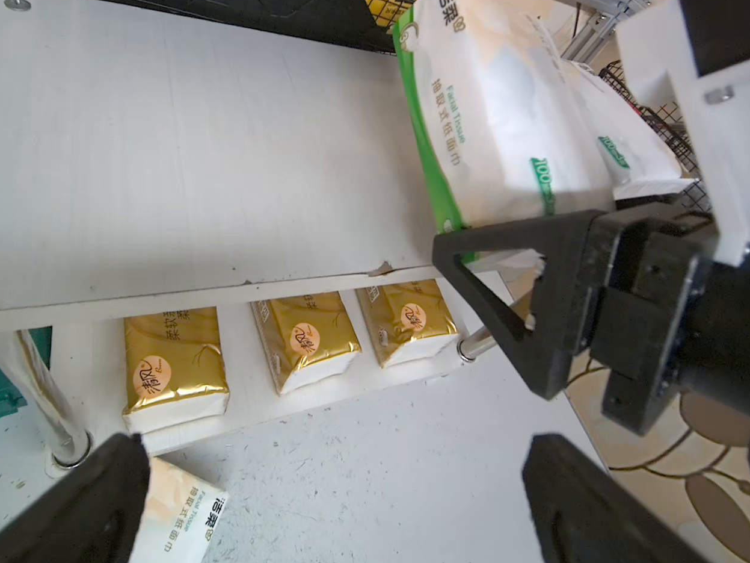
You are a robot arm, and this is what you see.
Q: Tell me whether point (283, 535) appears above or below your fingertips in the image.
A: below
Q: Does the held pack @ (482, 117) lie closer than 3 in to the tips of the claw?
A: no
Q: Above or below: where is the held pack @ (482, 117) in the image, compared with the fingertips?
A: above
